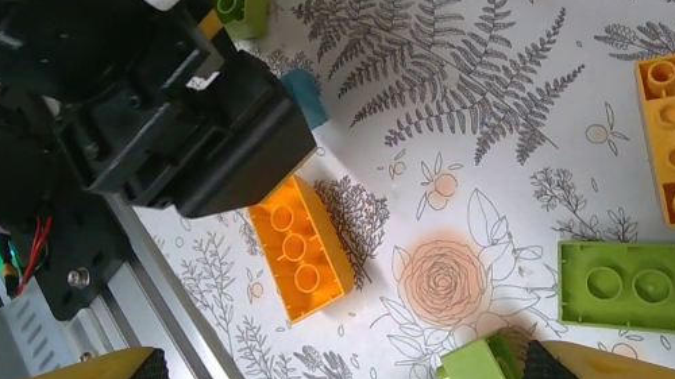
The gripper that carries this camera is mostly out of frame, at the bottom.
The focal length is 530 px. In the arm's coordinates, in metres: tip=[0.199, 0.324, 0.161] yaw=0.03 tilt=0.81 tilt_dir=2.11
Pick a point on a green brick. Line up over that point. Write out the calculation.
Green brick: pixel (670, 289)
Going straight down, the gripper lands at: (497, 328)
Offset right in the image ≈ 0.062 m
Offset up in the image ≈ 0.013 m
Image right, in the arm's axes = (cos(yaw), sin(yaw)) = (cos(0.03), sin(0.03)) = (1.000, 0.030)
Image up, in the arm's axes = (-sin(yaw), cos(yaw)) = (-0.030, 1.000)
Move = offset right × image right + offset up × image up = 0.062 × (1.000, 0.030) + 0.013 × (-0.030, 1.000) = (0.062, 0.015) m
Target = tip + move = (0.199, 0.324) + (0.062, 0.015) = (0.261, 0.339) m
Distance to move = √(0.062² + 0.015²) = 0.064 m
Lined up already (within 0.02 m)? 0.064 ≥ 0.02, so no
